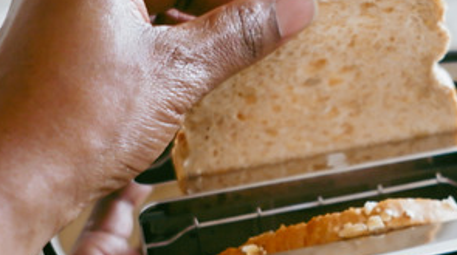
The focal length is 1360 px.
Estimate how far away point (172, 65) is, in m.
0.461
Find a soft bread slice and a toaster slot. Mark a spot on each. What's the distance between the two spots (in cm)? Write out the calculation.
Soft bread slice: pixel (330, 88), depth ≈ 51.0 cm
Toaster slot: pixel (326, 195), depth ≈ 50.0 cm
Gap in the image plane ≈ 4.0 cm
Depth gap = 51.0 - 50.0 = 1.0 cm
Straight-line distance = √(gap in the image plane² + depth gap²) = √(4.0² + 1.0²) = 4.1 cm
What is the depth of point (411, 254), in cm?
45.1
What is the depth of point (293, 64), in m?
0.501
